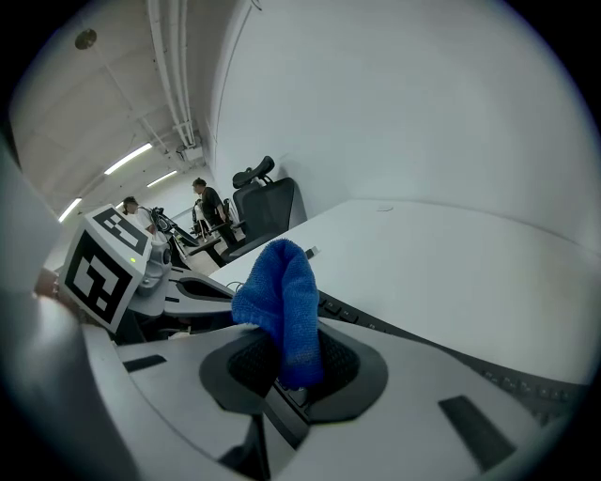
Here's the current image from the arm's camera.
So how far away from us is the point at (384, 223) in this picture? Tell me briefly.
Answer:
The camera is 31.8 cm from the point at (384, 223).
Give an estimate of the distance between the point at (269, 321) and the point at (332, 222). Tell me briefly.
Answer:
That's roughly 38.4 cm.
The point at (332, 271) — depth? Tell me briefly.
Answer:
I'd say 23.3 cm.
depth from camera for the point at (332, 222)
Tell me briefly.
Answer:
42.5 cm.
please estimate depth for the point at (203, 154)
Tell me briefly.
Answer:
Looks like 336.4 cm.
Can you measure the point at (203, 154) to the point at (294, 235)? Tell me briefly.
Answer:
490.5 cm or so.
